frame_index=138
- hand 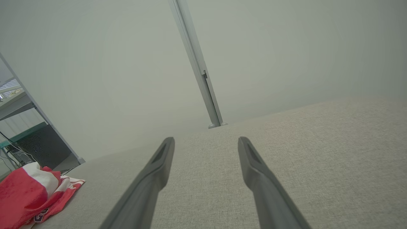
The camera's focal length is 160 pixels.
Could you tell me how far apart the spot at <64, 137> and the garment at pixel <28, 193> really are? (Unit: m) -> 0.821
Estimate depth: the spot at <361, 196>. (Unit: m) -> 0.175
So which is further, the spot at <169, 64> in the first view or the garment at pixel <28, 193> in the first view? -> spot at <169, 64> in the first view
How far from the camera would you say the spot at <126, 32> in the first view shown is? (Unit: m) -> 0.650
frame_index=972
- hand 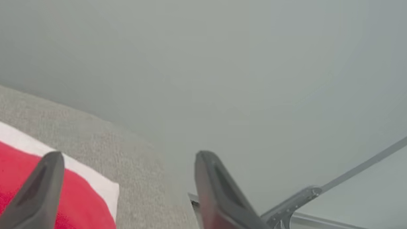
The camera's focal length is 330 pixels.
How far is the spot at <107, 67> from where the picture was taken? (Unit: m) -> 0.486
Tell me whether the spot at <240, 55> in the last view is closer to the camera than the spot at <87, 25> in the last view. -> nope
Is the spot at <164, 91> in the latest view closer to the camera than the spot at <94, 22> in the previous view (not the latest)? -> yep
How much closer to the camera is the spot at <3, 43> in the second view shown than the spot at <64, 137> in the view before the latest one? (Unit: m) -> 0.553
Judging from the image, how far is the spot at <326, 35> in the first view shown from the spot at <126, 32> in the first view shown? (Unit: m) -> 0.773
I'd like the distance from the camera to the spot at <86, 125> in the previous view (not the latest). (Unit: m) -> 0.911
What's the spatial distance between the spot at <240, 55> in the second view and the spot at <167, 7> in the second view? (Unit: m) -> 0.136
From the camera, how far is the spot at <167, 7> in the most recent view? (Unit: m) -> 0.445
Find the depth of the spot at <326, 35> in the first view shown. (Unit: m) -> 0.539
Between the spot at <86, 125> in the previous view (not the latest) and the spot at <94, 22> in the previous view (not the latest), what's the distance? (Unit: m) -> 0.559
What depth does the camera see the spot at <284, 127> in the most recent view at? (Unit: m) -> 0.628
